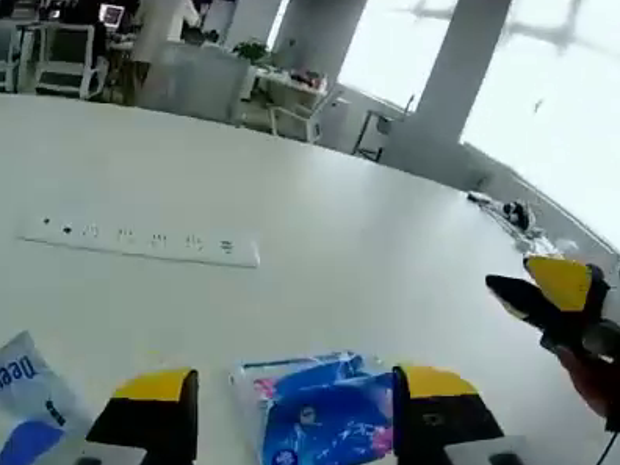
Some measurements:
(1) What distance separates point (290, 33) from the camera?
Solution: 5.35 meters
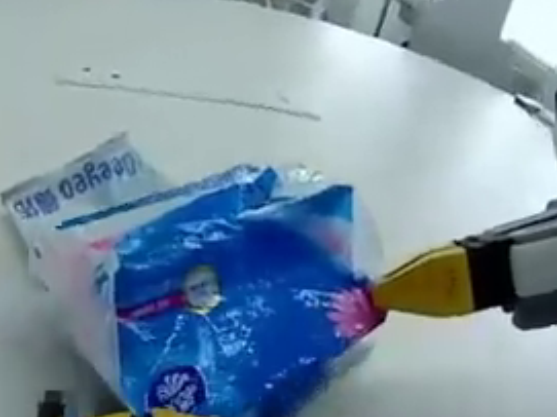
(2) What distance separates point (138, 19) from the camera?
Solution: 0.62 meters
